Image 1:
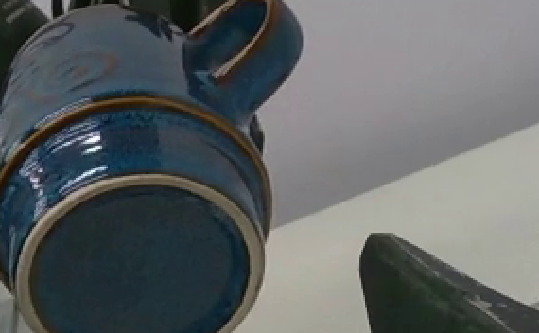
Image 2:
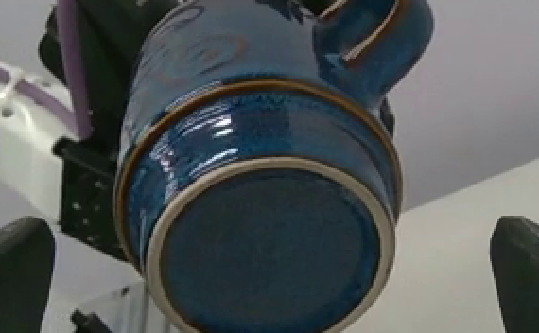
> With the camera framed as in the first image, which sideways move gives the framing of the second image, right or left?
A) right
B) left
B)
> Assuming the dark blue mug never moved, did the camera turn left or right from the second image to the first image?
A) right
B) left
A)
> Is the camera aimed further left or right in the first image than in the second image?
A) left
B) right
B)
